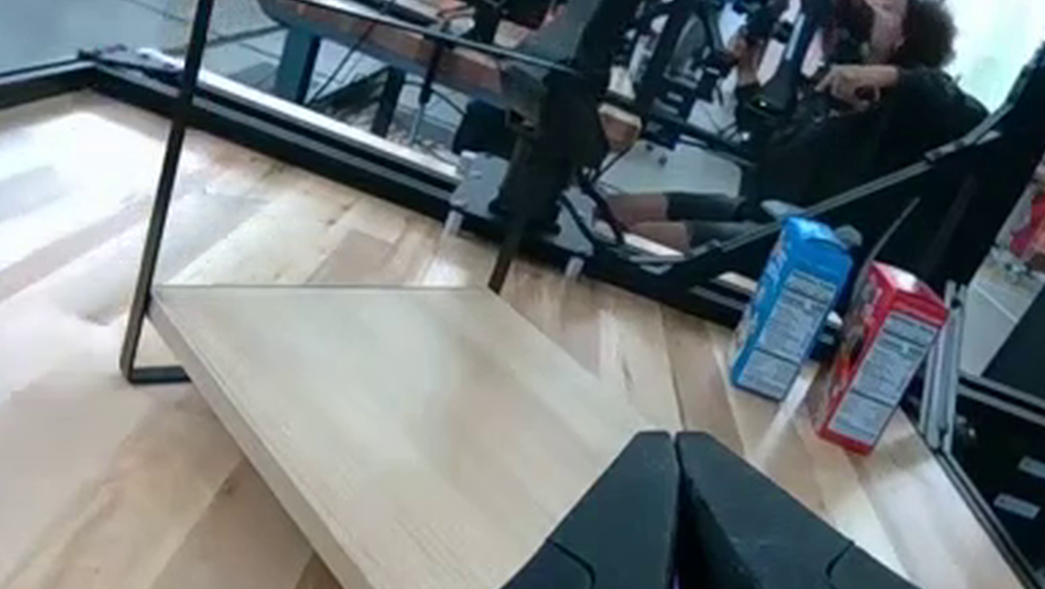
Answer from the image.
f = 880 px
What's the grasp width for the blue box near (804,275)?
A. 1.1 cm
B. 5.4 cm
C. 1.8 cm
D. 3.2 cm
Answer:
B.
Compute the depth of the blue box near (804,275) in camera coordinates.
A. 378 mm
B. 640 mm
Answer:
B.
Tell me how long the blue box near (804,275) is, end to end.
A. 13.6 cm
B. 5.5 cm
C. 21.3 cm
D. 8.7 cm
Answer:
A.
